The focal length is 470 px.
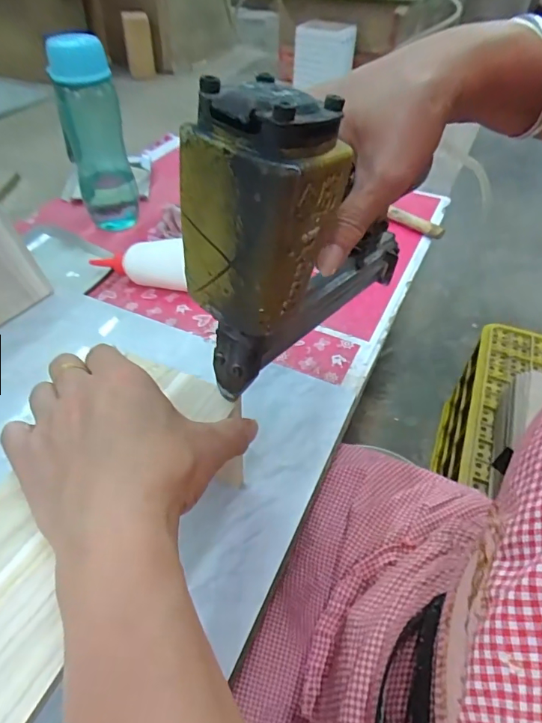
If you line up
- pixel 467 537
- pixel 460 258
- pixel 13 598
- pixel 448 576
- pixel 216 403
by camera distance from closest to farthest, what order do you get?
1. pixel 13 598
2. pixel 216 403
3. pixel 448 576
4. pixel 467 537
5. pixel 460 258

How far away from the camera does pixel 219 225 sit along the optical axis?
0.200 metres

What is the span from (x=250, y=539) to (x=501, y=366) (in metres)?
0.894

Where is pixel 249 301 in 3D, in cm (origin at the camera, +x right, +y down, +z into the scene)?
(-1.0, -2.8, 21.6)

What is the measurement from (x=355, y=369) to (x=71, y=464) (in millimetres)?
337

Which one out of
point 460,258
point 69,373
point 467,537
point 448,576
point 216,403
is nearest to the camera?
point 69,373

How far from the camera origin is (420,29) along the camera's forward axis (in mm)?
1124

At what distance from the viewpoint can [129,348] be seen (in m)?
0.496

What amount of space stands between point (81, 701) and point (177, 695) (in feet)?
0.102

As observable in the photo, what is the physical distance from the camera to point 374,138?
0.767ft

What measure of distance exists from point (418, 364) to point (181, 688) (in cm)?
143.0

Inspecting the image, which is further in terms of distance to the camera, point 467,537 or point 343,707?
point 467,537

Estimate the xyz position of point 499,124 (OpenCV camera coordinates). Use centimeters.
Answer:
(13.7, -14.2, 28.0)

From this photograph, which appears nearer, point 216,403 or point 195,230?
point 195,230

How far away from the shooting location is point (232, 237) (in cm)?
19.9

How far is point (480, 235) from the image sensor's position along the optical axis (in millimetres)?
2042

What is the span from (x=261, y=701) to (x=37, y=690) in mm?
314

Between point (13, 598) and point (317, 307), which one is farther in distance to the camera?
point (317, 307)

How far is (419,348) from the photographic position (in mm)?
1517

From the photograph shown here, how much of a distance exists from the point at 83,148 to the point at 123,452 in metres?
0.601

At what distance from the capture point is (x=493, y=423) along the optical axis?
93.0 cm

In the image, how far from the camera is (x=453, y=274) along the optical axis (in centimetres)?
178.0

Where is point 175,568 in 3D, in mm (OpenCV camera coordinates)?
(-35, 77, 173)
